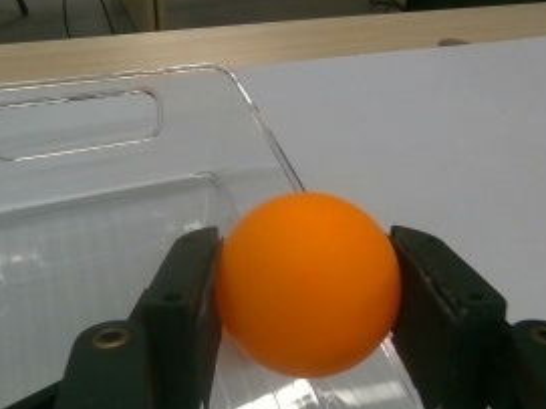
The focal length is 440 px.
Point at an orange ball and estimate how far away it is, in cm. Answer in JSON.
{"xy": [307, 285], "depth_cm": 7.1}
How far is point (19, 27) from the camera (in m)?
1.457
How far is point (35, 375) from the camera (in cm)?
19.4
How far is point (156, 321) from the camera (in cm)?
6.9
